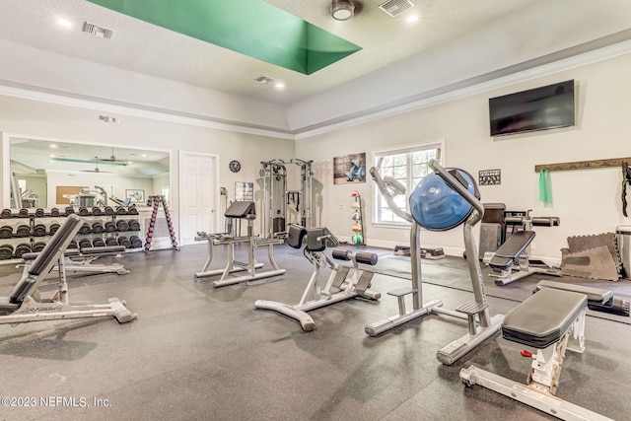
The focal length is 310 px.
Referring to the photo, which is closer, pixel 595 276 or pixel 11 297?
pixel 11 297

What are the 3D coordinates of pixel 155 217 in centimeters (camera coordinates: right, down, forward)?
(-363, 16, 708)

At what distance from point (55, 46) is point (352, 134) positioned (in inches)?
240

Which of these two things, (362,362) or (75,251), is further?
(75,251)

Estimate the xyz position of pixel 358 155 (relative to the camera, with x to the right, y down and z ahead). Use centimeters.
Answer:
(109, -141, 795)

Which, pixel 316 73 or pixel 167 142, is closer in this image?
pixel 316 73

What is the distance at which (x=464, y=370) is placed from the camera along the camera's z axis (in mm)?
1897

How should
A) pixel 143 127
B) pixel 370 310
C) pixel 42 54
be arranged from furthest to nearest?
pixel 143 127 → pixel 42 54 → pixel 370 310

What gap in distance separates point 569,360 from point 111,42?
6.98 meters

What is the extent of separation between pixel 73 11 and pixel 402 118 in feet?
19.6

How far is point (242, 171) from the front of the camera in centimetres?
870

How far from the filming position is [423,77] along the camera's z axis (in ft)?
19.3

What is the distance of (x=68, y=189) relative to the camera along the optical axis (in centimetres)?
645

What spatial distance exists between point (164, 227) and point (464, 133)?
6929 millimetres

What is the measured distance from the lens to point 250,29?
17.6 feet

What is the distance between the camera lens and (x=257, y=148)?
29.6 ft

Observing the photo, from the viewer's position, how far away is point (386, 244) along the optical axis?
7.39m

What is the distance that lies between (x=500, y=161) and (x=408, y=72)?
2.36 m

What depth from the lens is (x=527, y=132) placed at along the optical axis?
5180 mm

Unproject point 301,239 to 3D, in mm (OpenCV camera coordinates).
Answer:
(-144, 288, 3141)

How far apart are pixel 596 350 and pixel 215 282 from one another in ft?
12.7

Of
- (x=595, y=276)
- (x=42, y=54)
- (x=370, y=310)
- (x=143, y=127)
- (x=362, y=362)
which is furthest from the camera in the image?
(x=143, y=127)

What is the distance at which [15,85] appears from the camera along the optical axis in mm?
5609
